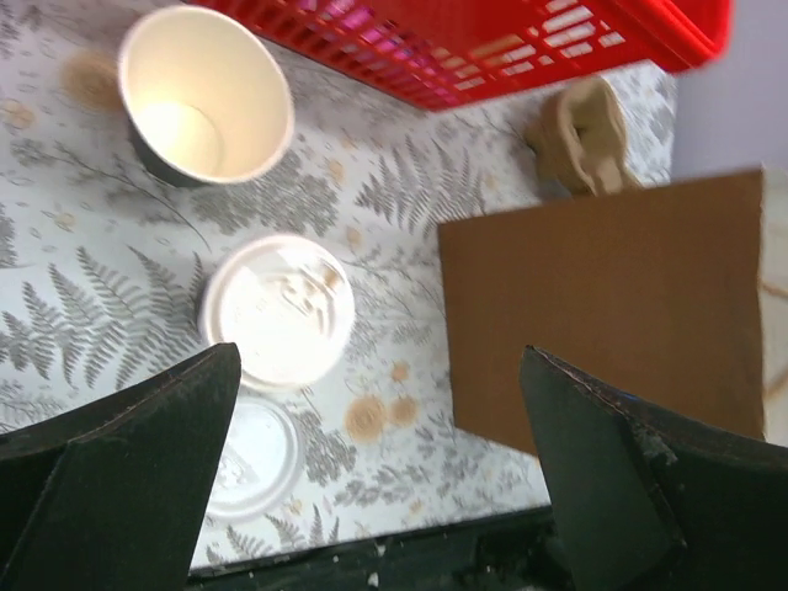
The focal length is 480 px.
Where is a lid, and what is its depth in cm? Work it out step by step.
Pixel: (261, 464)
Opposite edges: (245, 518), (277, 405)
Size in the image = sqrt((277 - 245)^2 + (518 - 405)^2) = 117 px
Real size ≈ 9.3 cm
Depth = focal length * real size / size in the image = 480 * 9.3 / 117 = 38.2 cm
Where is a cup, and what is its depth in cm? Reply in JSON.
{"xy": [203, 89], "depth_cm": 31.4}
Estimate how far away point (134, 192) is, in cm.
32.9
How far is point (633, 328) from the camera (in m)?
0.338
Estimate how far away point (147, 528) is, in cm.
9.3
